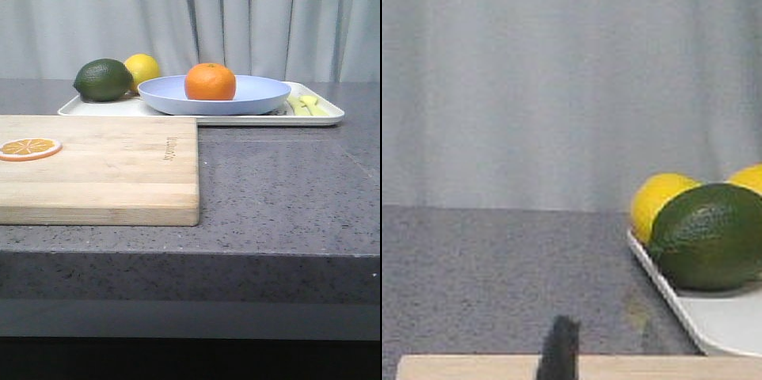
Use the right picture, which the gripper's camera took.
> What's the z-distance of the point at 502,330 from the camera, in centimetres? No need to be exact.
Around 51 centimetres.
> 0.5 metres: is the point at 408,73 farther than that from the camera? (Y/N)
Y
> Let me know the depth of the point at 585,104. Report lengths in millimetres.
The point at 585,104 sits about 790 millimetres away.
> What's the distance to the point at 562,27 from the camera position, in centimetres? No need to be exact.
I'd estimate 77 centimetres.
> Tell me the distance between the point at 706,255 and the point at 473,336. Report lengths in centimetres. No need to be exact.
~15 centimetres
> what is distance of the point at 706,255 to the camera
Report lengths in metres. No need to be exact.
Close to 0.56 metres.
